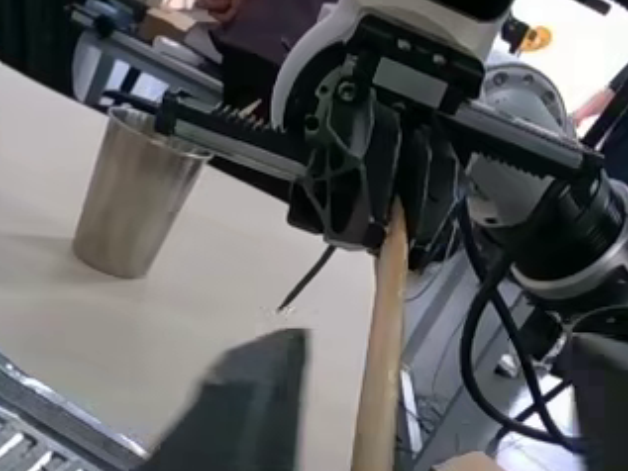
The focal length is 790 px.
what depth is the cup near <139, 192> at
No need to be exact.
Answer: Roughly 46 cm.
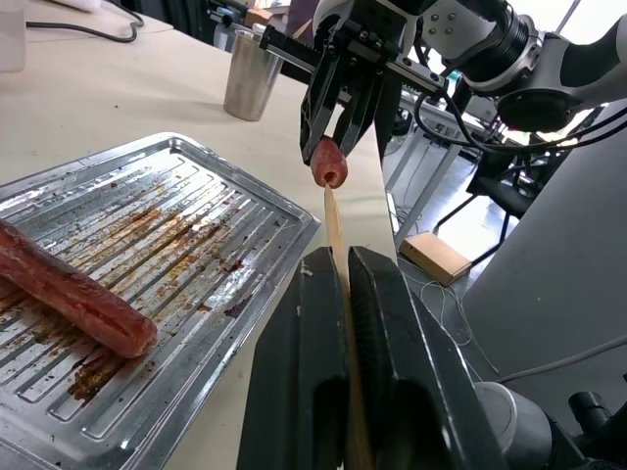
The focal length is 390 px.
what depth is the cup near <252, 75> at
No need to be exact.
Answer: Roughly 44 cm.
